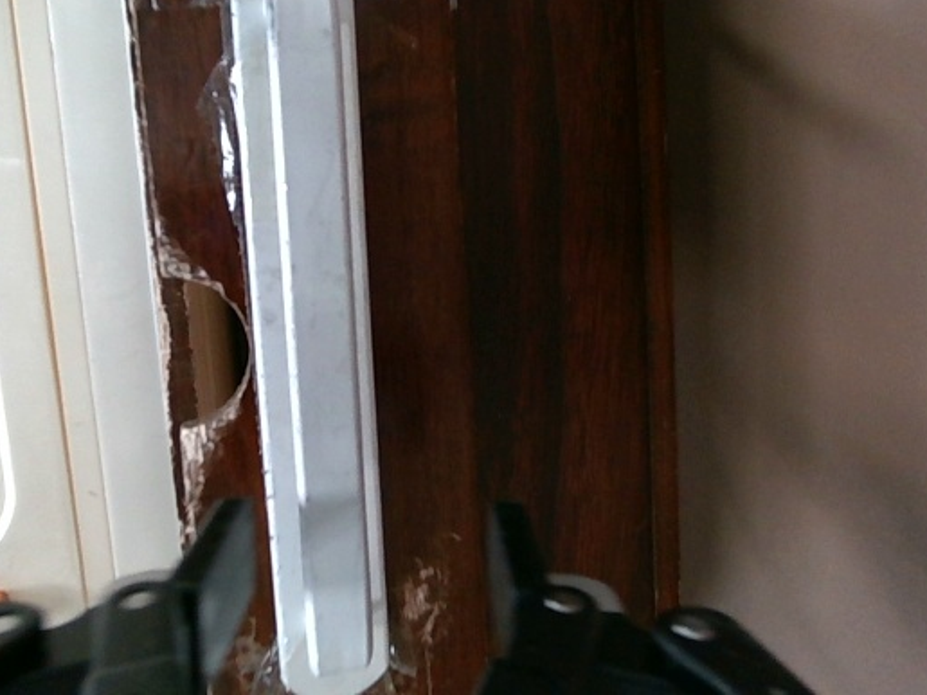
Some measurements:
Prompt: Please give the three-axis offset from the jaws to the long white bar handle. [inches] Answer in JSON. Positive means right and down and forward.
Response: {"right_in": -0.4, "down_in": -1.7, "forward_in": -0.1}

